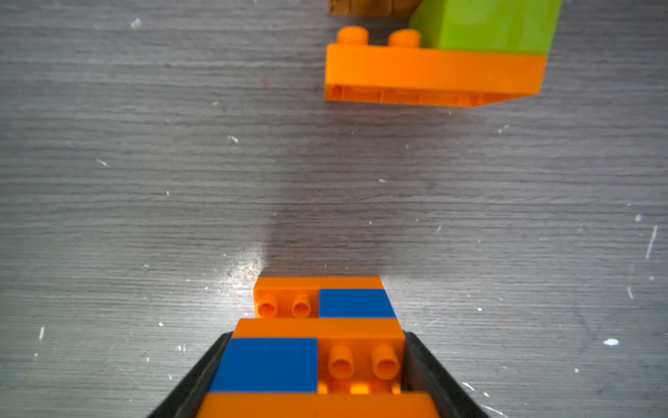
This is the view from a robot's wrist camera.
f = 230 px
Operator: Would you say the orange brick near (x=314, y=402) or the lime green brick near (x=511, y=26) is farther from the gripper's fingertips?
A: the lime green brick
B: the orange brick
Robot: A: the lime green brick
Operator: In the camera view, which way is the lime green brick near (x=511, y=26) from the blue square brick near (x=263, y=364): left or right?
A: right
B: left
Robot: A: right
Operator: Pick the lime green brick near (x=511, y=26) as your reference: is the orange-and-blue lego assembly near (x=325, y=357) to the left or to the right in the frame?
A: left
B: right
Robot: A: left
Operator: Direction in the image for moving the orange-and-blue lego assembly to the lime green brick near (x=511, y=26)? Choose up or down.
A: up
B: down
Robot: A: up
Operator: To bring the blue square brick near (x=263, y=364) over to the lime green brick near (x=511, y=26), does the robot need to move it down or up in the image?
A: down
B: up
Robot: B: up
